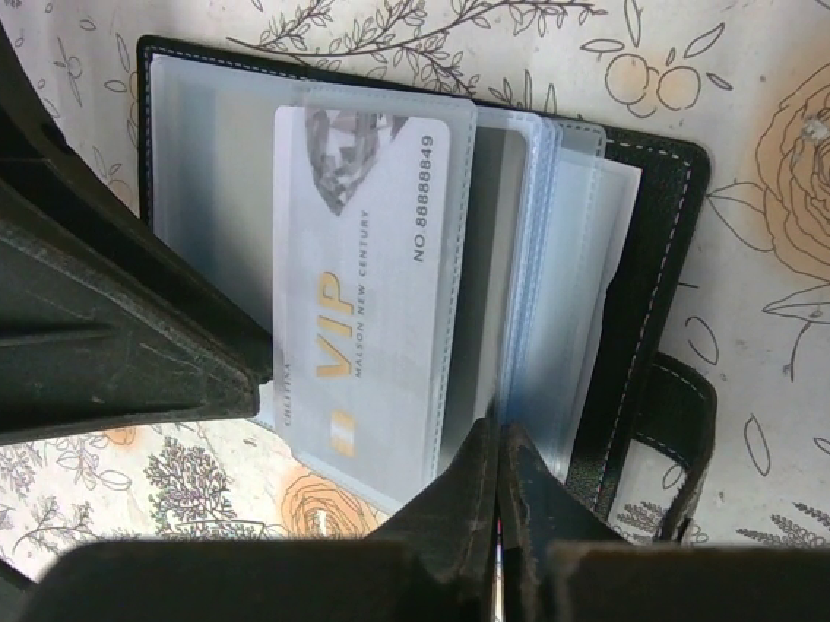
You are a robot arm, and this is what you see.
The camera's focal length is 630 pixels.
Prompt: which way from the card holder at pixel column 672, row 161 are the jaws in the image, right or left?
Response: Left

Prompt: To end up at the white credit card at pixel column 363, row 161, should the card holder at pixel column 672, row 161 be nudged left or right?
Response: Left

